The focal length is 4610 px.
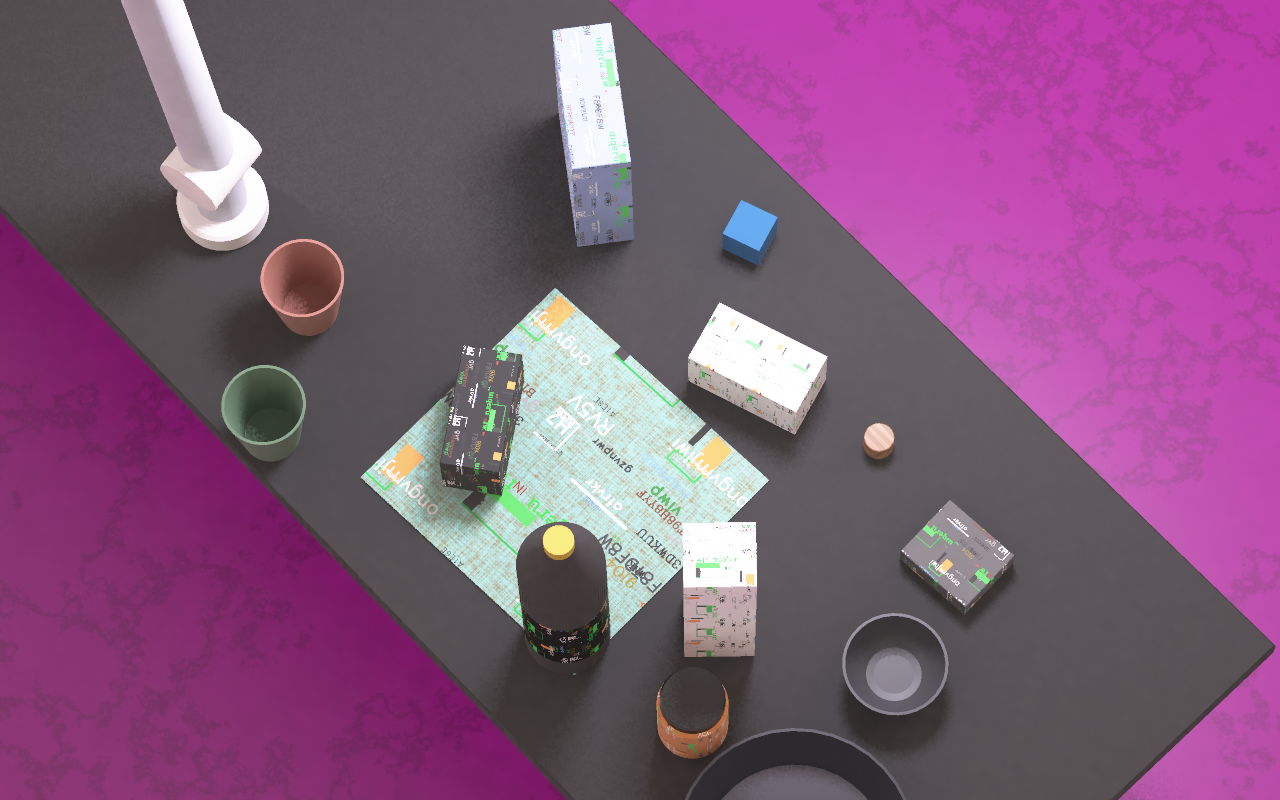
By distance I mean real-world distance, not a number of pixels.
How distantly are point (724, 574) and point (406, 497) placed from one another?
17.11 inches

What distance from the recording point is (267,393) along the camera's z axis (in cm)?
476.1

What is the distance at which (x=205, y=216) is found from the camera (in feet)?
15.824

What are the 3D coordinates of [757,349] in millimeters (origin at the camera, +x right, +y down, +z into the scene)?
(120, -52, 4732)

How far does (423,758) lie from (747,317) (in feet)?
2.793

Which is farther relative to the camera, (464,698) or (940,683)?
(464,698)

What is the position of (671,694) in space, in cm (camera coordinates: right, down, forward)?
(3.1, 29.2, 457.9)

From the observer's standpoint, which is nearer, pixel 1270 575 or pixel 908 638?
pixel 908 638

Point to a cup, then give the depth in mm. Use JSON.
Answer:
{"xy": [265, 411], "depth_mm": 4788}

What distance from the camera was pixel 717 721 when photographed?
4.577 meters

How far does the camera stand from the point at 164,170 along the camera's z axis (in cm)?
472.4

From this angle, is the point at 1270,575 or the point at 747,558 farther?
the point at 1270,575

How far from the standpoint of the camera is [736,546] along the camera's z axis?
448.3 cm

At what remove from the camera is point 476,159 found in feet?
16.020

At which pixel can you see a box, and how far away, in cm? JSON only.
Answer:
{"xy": [757, 368], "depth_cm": 472.5}

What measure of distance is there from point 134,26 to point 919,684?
3.409 feet

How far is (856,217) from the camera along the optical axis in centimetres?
554.7

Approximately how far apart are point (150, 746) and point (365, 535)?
70.9 cm

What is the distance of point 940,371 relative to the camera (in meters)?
4.797
